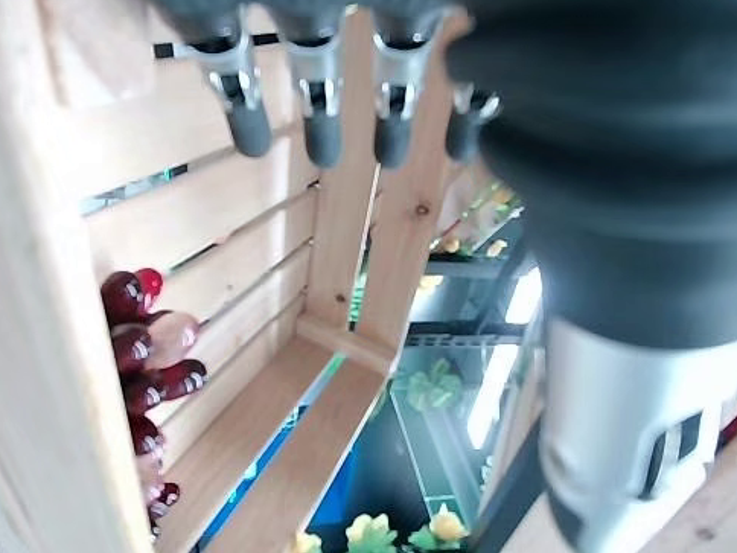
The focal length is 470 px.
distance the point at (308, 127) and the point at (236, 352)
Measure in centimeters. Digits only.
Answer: 31.9
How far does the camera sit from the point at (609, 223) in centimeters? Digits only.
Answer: 6.4
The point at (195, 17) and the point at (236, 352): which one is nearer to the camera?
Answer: point at (195, 17)
